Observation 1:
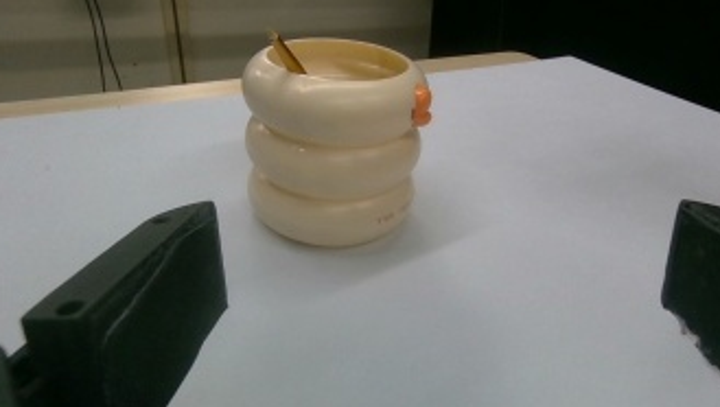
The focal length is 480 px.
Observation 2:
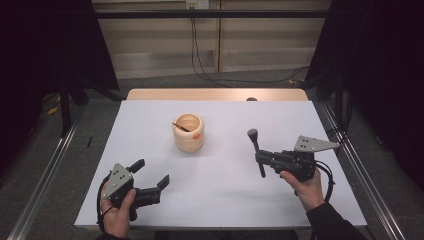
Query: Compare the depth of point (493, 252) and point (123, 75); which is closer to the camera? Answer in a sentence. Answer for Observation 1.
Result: It looks like point (493, 252) is nearer.
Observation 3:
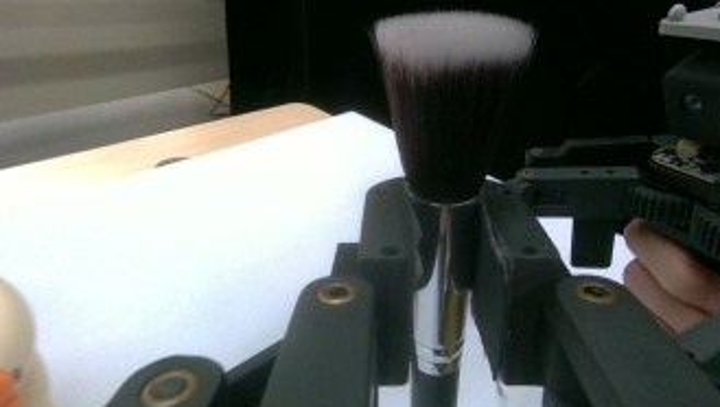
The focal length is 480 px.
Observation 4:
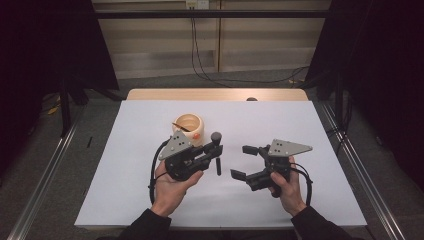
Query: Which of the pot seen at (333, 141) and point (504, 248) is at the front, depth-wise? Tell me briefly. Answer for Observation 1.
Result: Should be the pot seen at (333, 141).
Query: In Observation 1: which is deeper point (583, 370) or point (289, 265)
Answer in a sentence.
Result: It's point (289, 265).
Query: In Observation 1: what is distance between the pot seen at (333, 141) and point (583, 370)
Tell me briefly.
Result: Around 162 mm.
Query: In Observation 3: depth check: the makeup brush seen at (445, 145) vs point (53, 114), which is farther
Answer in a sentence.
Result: It's point (53, 114).
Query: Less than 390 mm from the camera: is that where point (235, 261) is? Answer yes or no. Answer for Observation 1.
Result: Yes
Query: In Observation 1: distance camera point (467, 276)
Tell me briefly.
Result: Somewhere near 266 mm.
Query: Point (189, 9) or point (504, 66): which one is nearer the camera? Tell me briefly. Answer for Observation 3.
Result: Point (504, 66), I think.
